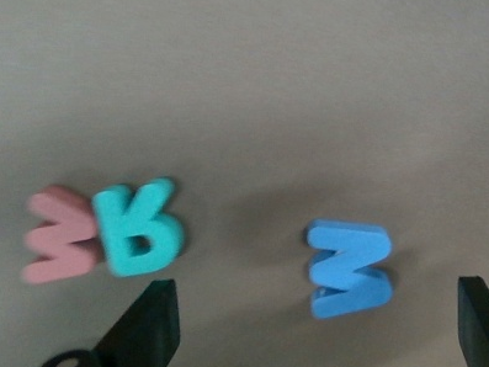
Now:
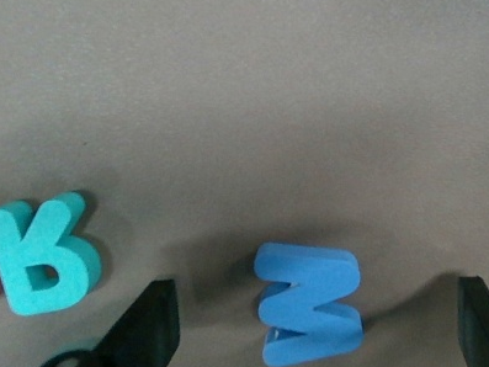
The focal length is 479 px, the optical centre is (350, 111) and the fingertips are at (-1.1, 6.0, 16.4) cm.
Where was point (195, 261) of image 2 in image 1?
[257, 234]
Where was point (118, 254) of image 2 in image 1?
[198, 228]
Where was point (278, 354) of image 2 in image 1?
[324, 307]
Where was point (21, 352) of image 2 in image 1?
[116, 308]
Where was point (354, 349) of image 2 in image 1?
[385, 302]
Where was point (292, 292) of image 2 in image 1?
[336, 258]
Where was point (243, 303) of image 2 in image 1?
[298, 266]
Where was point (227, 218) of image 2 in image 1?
[283, 199]
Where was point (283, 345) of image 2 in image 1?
[328, 300]
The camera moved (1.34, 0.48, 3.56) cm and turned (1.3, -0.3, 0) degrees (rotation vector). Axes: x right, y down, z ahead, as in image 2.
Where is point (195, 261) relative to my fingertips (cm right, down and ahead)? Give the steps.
Same point in image 1: (257, 234)
Lens distortion: small
Without the rotation = (257, 234) rotated by (-1.3, 0.3, 0) degrees = (259, 246)
Disparity in x = 259 - 195 = 64 px
Pixels from centre = 259 - 350 = -91 px
Depth = (focal length * move right - pixels from centre * move ahead) / disparity = (479 * 1.34 - (-91) * 3.56) / 64 = (641.86 - (-323.96)) / 64 = 965.82 / 64 = 15.1 cm
Right of the camera = (x - centre x) * depth / focal length = (195 - 350) * 15.1 / 479 = -4.9 cm
Down from the camera = (y - centre y) * depth / focal length = (261 - 111) * 15.1 / 479 = 4.7 cm
Offset = (right, down, depth) - fingertips = (-4.9, 4.7, 15.1) - (-1.1, 6.0, 16.4) = (-3.8, -1.3, -1.3) cm
Between the fingers? maybe
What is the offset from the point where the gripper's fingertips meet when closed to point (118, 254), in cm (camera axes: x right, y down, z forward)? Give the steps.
Same point in image 1: (198, 228)
Lens distortion: small
Without the rotation = (198, 228) rotated by (-1.3, 0.3, 0) degrees = (200, 239)
Disparity in x = 200 - 118 = 82 px
Pixels from centre = 200 - 350 = -150 px
Depth = (focal length * move right - pixels from centre * move ahead) / disparity = (479 * 1.34 - (-150) * 3.56) / 82 = (641.86 - (-534)) / 82 = 1175.86 / 82 = 14.3 cm
Right of the camera = (x - centre x) * depth / focal length = (118 - 350) * 14.3 / 479 = -6.9 cm
Down from the camera = (y - centre y) * depth / focal length = (254 - 111) * 14.3 / 479 = 4.3 cm
Offset = (right, down, depth) - fingertips = (-6.9, 4.3, 14.3) - (-1.1, 6.0, 16.4) = (-5.8, -1.7, -2.1) cm
Between the fingers? no
